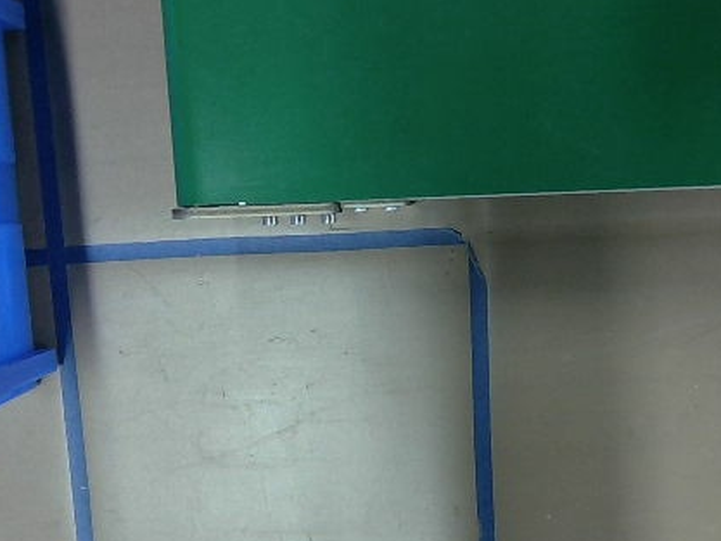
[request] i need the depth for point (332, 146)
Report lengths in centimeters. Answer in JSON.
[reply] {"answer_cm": 38.6}
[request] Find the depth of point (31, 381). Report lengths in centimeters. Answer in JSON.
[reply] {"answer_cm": 44.6}
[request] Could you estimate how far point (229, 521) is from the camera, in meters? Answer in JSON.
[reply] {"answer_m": 0.478}
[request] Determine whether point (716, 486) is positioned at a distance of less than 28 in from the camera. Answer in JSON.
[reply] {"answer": true}
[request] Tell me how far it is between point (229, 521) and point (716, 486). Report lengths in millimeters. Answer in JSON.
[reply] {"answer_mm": 291}
